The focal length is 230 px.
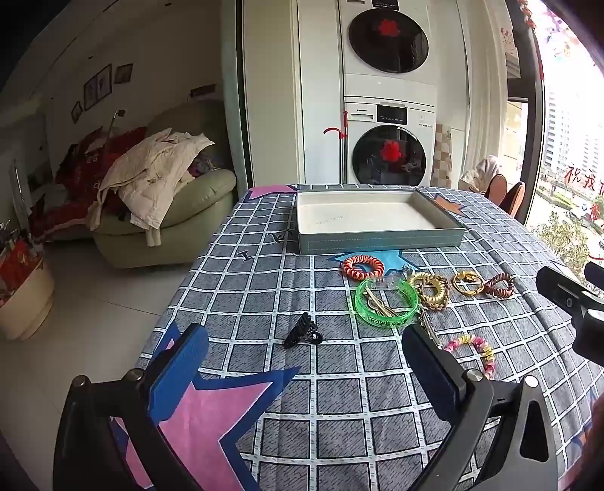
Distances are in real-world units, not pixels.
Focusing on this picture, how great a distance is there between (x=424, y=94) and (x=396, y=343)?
152.8 cm

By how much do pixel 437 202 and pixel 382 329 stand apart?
0.47 meters

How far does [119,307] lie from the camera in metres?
1.01

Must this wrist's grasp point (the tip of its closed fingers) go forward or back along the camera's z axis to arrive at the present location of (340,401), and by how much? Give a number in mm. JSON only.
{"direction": "forward", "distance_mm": 36}

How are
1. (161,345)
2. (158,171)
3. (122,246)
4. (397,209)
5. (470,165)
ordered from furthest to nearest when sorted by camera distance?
(470,165) → (122,246) → (158,171) → (397,209) → (161,345)

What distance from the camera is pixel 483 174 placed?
35.96 inches

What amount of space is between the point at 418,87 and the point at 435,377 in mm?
1593

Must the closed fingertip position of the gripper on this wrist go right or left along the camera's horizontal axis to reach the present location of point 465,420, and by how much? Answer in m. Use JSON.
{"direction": "right", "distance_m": 0.047}

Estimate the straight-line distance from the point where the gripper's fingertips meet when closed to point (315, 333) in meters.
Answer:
0.10

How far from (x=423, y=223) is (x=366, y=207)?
13.3 cm

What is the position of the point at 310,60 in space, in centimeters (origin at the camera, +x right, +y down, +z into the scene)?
(4.0, -121.6, 104.6)

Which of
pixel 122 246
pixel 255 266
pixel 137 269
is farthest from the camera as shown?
pixel 137 269

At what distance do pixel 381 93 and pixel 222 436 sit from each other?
5.198 ft

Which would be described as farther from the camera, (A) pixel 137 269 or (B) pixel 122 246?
(A) pixel 137 269

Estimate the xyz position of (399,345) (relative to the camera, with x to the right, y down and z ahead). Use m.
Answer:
(0.095, 0.087, 0.208)

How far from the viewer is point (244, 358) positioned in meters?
0.21

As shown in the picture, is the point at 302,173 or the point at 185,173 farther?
the point at 302,173

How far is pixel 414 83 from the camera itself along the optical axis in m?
1.01

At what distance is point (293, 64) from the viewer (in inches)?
34.01

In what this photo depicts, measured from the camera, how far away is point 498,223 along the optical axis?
435mm

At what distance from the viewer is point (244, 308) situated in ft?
0.88

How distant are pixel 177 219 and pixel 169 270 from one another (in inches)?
17.58

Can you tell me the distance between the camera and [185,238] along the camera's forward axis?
1041 millimetres

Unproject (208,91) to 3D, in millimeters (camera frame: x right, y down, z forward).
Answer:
(-860, -1496, 1557)

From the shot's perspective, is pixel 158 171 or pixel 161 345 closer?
pixel 161 345

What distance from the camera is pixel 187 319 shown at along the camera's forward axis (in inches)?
9.81

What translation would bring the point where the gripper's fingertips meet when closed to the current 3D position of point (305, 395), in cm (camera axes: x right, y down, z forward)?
(0.2, 8.1, 4.3)
